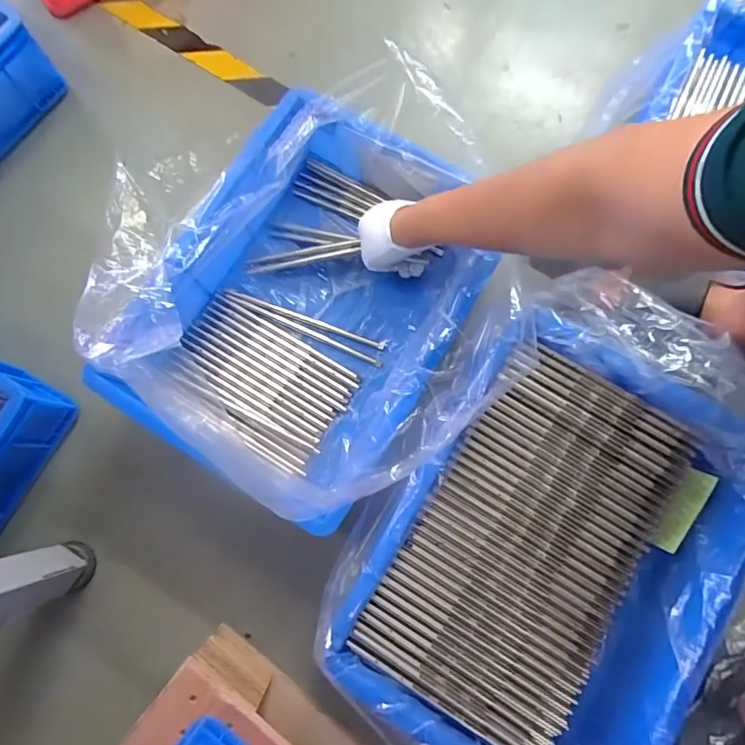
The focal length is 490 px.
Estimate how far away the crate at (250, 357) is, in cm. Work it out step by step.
Edges: (415, 146), (204, 466)
Actual size ≈ 42.9 cm
Size in pixels = sqrt((415 - 204)^2 + (466 - 146)^2) = 383 px
Distance = focal length * actual size / size in pixels = 490 * 42.9 / 383 = 54.9 cm
